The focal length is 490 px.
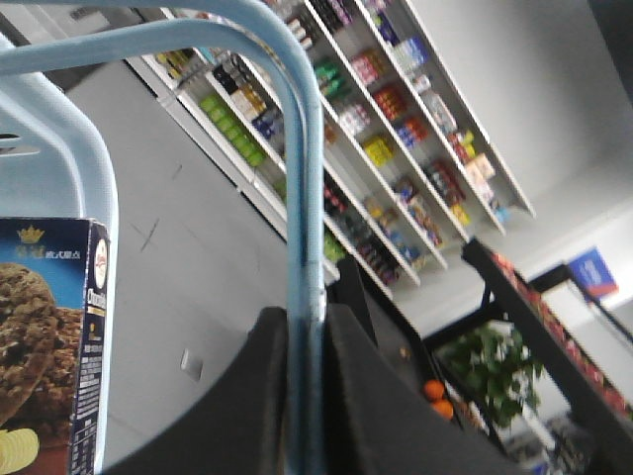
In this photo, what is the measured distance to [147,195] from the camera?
271.3cm

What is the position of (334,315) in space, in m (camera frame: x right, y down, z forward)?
(0.007, 0.022, 0.108)

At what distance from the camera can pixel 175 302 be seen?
232.7 cm

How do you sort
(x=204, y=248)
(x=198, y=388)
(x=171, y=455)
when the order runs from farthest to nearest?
(x=204, y=248), (x=198, y=388), (x=171, y=455)

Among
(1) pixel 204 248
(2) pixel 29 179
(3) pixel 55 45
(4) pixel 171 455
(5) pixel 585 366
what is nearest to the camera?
(4) pixel 171 455

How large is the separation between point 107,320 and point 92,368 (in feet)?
0.133

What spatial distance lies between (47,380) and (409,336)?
8.930 ft

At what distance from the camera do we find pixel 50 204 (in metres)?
0.269

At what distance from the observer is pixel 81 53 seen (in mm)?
166

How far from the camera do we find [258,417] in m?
0.072

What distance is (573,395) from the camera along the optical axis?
1627 millimetres

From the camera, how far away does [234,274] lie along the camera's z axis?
3044 mm

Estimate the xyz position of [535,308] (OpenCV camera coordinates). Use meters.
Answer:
(0.960, 0.385, 2.052)

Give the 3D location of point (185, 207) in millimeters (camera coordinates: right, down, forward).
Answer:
(-737, -52, 3025)

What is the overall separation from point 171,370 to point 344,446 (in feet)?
6.907

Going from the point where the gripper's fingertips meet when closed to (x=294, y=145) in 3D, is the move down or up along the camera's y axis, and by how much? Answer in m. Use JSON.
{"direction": "up", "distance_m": 0.047}

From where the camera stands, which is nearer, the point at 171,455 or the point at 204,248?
the point at 171,455

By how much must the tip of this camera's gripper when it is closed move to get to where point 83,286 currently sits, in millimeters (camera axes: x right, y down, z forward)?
(-102, 2, 106)

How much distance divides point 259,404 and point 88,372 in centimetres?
17.4

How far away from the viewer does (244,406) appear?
75 mm

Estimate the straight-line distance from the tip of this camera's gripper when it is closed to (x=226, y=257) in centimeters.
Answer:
301.5

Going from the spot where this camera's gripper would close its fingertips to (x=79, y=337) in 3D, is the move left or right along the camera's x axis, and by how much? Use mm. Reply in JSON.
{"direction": "left", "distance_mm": 100}

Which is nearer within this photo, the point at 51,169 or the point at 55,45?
the point at 55,45

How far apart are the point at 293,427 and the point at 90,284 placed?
0.511ft

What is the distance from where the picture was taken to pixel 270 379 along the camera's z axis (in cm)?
8.3

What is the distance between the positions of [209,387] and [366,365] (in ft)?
7.362
